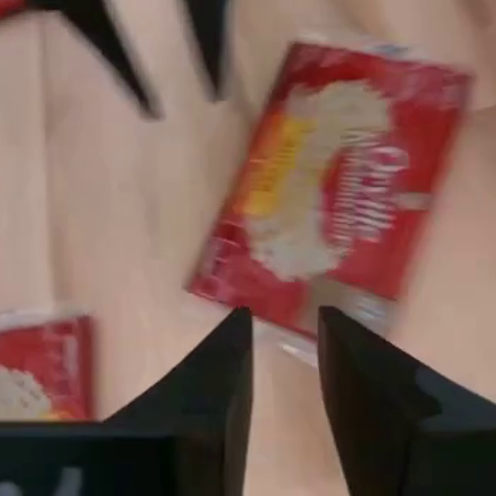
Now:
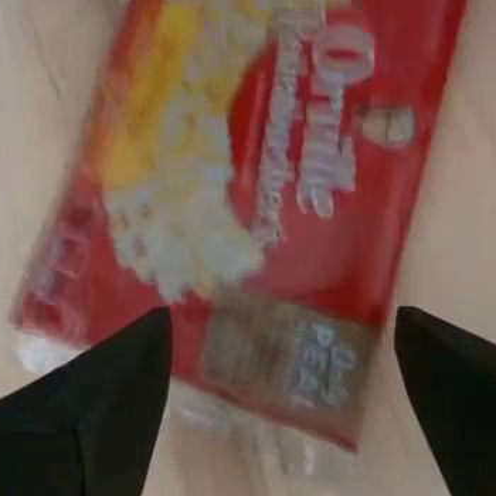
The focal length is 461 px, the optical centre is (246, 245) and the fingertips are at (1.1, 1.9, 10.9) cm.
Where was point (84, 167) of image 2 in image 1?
[234, 204]
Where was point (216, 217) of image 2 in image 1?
[313, 238]
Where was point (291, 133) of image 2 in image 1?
[357, 197]
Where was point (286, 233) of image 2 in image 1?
[353, 249]
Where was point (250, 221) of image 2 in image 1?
[333, 241]
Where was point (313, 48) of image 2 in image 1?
[371, 153]
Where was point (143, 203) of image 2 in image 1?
[271, 227]
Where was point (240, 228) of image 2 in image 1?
[327, 245]
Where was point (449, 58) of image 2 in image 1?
[438, 168]
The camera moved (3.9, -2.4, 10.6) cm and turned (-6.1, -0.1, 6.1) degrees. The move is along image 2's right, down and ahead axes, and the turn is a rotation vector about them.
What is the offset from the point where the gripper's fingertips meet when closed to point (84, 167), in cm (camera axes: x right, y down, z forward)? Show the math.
Same point in image 1: (234, 204)
Lens distortion: small
With the camera's turn undone = (234, 204) rotated by (6.1, 0.1, -6.1) degrees = (228, 155)
Shift in x = 228 - 84 = 144 px
Pixels from centre = 228 - 246 = -18 px
Depth = (focal length * move right - pixels from centre * move ahead) / shift = (461 * 3.9 - (-18) * 10.6) / 144 = (1797.9 - (-190.8)) / 144 = 1988.7 / 144 = 13.8 cm
Right of the camera = (x - centre x) * depth / focal length = (84 - 246) * 13.8 / 461 = -4.8 cm
Down from the camera = (y - centre y) * depth / focal length = (167 - 245) * 13.8 / 461 = -2.3 cm
Offset = (right, down, depth) - fingertips = (-4.8, -2.3, 13.8) - (1.1, 1.9, 10.9) = (-5.9, -4.2, 2.9) cm
Would the fingertips close on that exact spot? no
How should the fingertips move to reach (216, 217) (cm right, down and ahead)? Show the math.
Same point in image 1: (313, 238)
Lens distortion: small
With the camera's turn undone = (313, 238) rotated by (6.1, 0.1, -6.1) degrees = (311, 182)
Shift in x = 311 - 216 = 95 px
Pixels from centre = 311 - 246 = 65 px
Depth = (focal length * move right - pixels from centre * move ahead) / shift = (461 * 3.9 - 65 * 10.6) / 95 = (1797.9 - 689) / 95 = 1108.9 / 95 = 11.7 cm
Right of the camera = (x - centre x) * depth / focal length = (216 - 246) * 11.7 / 461 = -0.8 cm
Down from the camera = (y - centre y) * depth / focal length = (217 - 245) * 11.7 / 461 = -0.7 cm
Offset = (right, down, depth) - fingertips = (-0.8, -0.7, 11.7) - (1.1, 1.9, 10.9) = (-1.9, -2.6, 0.8) cm
Would the fingertips close on that exact spot? no
